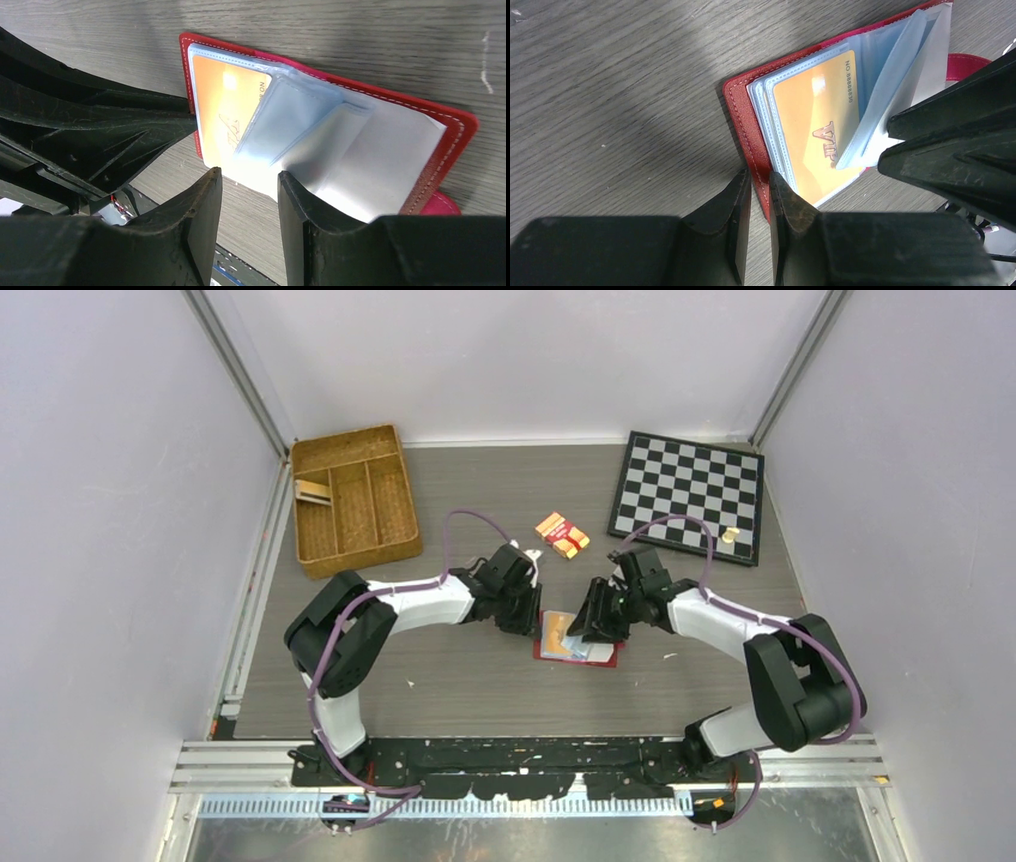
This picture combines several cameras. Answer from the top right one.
Question: Where along the depth axis is the orange-yellow credit card at (812, 128), counting from the camera? Roughly is fine.
Answer: Looks like 15 cm.

Question: Within 2 cm, is the end effector aimed at the orange-yellow credit card at (812, 128)? (yes/no)
Answer: no

